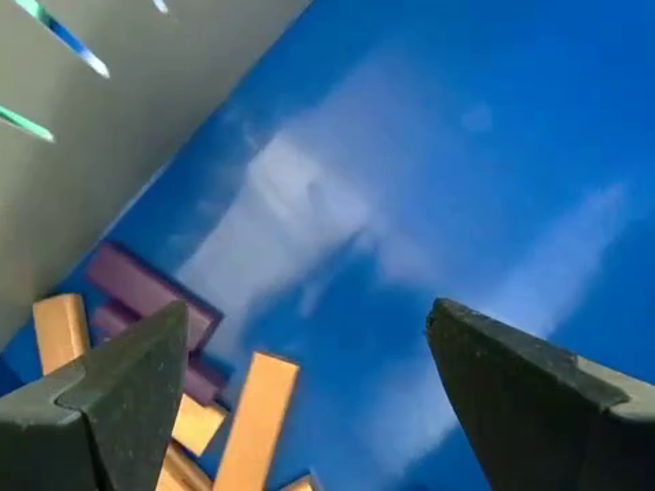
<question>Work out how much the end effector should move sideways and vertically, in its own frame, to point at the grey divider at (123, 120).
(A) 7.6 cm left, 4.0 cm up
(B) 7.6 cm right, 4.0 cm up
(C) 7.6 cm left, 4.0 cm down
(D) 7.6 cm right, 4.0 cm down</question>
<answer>A</answer>
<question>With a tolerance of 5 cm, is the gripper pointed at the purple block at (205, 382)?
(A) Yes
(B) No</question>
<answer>B</answer>
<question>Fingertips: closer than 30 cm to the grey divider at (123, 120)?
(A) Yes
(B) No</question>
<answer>A</answer>
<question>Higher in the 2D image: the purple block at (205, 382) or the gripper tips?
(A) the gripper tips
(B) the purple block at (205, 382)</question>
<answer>A</answer>
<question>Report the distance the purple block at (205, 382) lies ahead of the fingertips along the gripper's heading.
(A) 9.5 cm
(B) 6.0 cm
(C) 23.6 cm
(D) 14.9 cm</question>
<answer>A</answer>
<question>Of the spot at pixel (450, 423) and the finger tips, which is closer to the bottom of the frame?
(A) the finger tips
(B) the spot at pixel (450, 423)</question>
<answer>B</answer>
